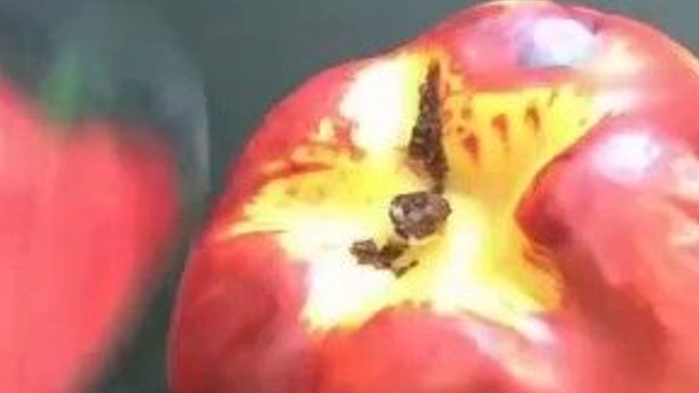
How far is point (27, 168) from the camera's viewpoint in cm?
16.4

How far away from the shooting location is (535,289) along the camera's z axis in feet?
0.220

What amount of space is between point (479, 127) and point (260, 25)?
0.178 metres

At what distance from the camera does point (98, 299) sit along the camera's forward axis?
170 mm

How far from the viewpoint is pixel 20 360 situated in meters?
0.168

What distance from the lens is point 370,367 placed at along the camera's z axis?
0.065 metres

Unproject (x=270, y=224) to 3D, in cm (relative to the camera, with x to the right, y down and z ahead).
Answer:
(-0.7, 0.3, 7.8)

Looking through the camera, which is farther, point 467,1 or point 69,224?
point 467,1

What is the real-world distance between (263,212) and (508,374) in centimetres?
3.0

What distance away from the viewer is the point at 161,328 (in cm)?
23.0

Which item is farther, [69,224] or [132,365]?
[132,365]

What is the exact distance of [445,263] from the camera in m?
0.070

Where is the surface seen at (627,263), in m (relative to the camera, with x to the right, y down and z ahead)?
(0.023, 0.006, 0.064)

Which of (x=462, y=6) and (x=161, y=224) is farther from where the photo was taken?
(x=462, y=6)

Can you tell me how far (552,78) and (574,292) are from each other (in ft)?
0.072

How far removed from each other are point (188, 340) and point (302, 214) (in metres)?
0.016

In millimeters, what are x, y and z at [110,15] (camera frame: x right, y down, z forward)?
(-66, -51, 240)

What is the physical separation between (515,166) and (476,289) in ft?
0.043

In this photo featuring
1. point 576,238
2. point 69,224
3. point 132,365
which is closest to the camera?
point 576,238

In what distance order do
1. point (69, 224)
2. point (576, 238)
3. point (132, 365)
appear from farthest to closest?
point (132, 365) → point (69, 224) → point (576, 238)

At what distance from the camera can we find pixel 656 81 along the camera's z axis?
0.074 meters

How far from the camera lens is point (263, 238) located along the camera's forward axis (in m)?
0.077
